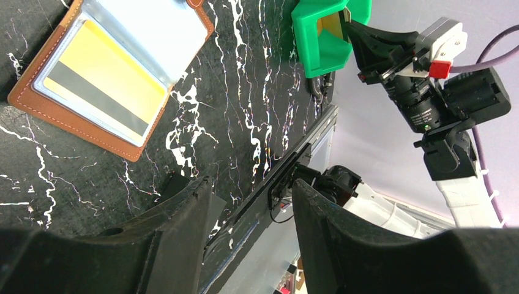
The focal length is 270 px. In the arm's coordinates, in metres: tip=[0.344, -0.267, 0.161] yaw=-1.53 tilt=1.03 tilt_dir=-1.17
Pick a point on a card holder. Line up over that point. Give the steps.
Card holder: at (26, 98)
Going straight down, the gripper lands at: (113, 123)
Offset right in the image ≈ -0.046 m
Offset up in the image ≈ 0.035 m
Image right, in the arm's axes = (cos(yaw), sin(yaw)) = (cos(-1.53), sin(-1.53)) = (0.041, -0.999)
Image up, in the arm's axes = (-sin(yaw), cos(yaw)) = (0.999, 0.041)
Move = offset right * image right + offset up * image up = -0.046 * (0.041, -0.999) + 0.035 * (0.999, 0.041) = (0.033, 0.047) m
New position = tip + move = (0.344, -0.267) + (0.033, 0.047) = (0.377, -0.220) m
Distance to move = sqrt(0.033^2 + 0.047^2) = 0.057 m
Lined up before the move (within 0.02 m)? 0.057 >= 0.02, so no
